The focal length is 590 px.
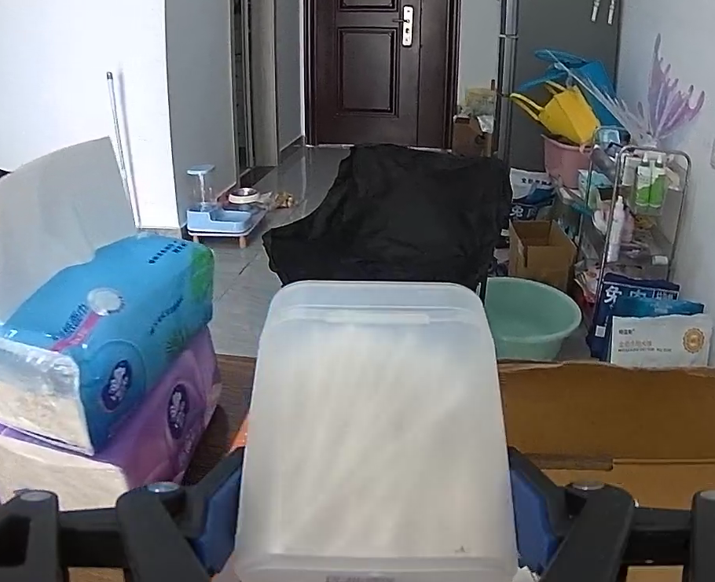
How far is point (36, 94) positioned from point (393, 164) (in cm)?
197.5

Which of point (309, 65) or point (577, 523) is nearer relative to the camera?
point (577, 523)

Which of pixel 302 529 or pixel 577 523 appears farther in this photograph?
pixel 302 529

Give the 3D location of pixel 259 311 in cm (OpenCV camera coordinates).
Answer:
(-35.5, 7.4, 211.4)

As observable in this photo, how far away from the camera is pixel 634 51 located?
218.0cm

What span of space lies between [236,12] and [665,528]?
3.61 m

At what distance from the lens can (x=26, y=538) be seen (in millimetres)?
80

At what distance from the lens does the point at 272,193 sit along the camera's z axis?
3.04 metres

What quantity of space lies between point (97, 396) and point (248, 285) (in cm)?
211.9

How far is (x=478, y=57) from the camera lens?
4.12m

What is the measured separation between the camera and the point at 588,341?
1.73 m

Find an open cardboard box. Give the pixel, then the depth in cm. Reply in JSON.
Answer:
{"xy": [656, 395], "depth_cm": 29.8}

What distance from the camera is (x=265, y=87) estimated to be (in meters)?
3.65

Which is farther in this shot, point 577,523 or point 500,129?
point 500,129

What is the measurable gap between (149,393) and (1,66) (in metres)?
2.95

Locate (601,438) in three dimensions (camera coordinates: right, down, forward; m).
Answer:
(0.142, 0.085, 0.315)

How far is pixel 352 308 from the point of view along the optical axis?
14.5 centimetres

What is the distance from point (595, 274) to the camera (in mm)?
1833
